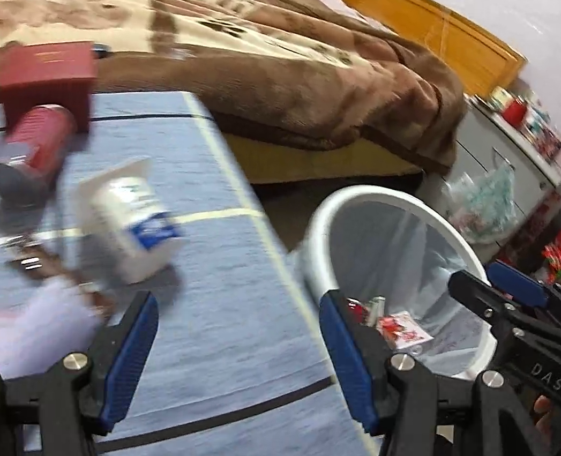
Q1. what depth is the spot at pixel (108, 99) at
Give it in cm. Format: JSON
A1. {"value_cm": 32.4}

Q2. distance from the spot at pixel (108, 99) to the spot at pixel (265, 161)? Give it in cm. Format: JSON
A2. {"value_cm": 40.4}

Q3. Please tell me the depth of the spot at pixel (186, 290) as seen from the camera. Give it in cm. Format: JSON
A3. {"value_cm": 21.4}

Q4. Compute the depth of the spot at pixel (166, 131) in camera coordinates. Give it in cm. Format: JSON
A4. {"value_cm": 31.8}

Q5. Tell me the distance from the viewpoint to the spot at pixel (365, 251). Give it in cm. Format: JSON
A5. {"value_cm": 40.0}

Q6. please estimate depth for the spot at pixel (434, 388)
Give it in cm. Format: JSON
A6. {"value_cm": 6.8}

